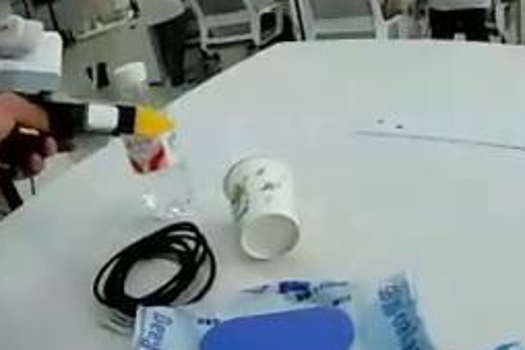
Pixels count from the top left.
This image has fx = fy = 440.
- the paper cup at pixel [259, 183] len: 9.2 cm
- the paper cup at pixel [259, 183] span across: 5.6 cm
